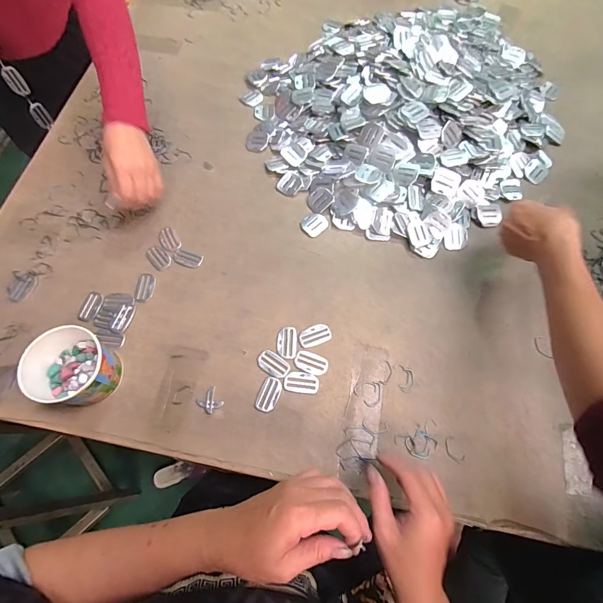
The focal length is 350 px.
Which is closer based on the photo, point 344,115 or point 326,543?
point 326,543

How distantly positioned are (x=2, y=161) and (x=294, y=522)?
1.68 metres

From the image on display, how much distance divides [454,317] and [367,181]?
0.25 m

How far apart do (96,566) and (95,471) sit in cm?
91.8

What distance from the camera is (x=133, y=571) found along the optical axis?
0.28 m

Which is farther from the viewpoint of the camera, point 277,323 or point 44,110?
point 44,110

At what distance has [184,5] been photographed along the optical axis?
0.84m

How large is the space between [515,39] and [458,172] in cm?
46.0

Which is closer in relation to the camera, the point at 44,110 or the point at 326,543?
the point at 326,543

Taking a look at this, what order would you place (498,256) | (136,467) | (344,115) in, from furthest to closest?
(136,467) > (344,115) > (498,256)

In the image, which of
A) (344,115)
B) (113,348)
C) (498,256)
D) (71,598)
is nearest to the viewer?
(71,598)

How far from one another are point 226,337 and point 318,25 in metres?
0.77

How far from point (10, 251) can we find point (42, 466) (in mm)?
1046

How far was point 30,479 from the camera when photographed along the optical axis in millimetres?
1194

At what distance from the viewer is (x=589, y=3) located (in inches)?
30.82

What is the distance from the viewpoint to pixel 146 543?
0.29 m

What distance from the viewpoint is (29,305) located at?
1.726 feet

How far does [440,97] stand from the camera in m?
0.58

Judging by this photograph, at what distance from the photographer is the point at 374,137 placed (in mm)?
591

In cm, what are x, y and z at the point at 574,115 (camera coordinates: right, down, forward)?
(50.3, -33.8, 66.2)

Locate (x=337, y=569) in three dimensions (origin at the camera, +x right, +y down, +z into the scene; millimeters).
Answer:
(51, 370, 466)

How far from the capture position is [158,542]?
287mm

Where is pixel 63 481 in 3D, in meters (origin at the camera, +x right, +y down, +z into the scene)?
(-0.857, 0.655, 1.236)
